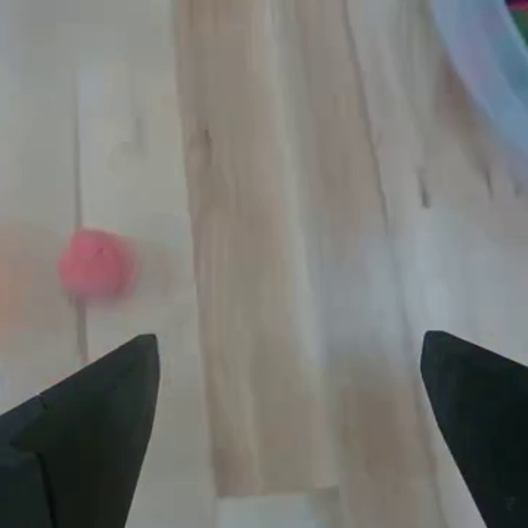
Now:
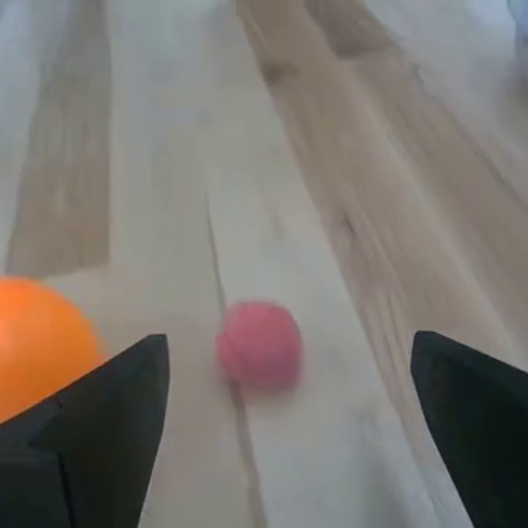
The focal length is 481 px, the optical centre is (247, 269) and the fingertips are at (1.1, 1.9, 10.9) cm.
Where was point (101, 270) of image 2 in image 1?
out of view
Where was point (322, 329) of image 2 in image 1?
[160, 245]
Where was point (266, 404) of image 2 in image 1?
[102, 308]
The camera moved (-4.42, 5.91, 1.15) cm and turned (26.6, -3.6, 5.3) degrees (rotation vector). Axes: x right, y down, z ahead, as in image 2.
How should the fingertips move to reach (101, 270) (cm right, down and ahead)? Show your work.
In image 1: out of view, so can't triangulate
Estimated depth ≈ 18.9 cm
Right of the camera = (x - centre x) * depth / focal length = (101 - 247) * 18.9 / 481 = -5.7 cm
Down from the camera = (y - centre y) * depth / focal length = (270 - 269) * 18.9 / 481 = 0.0 cm
Offset = (right, down, depth) - fingertips = (-5.7, 0.0, 18.9) - (1.1, 1.9, 10.9) = (-6.8, -1.9, 8.0) cm
Between the fingers? no
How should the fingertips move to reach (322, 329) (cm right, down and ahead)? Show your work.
In image 1: (160, 245)
Lens distortion: small
Without the rotation = (160, 245) rotated by (-26.6, 3.6, -5.3) degrees = (194, 487)
Shift in y = 487 - 329 = 158 px
Pixels from centre = 487 - 269 = 218 px
Depth = (focal length * move down - pixels from centre * move ahead) / shift = (481 * 5.91 - 218 * 1.15) / 158 = (2842.71 - 250.7) / 158 = 2592.01 / 158 = 16.4 cm
Right of the camera = (x - centre x) * depth / focal length = (322 - 247) * 16.4 / 481 = 2.6 cm
Down from the camera = (y - centre y) * depth / focal length = (329 - 269) * 16.4 / 481 = 2.0 cm
Offset = (right, down, depth) - fingertips = (2.6, 2.0, 16.4) - (1.1, 1.9, 10.9) = (1.5, 0.1, 5.5) cm
Between the fingers? no
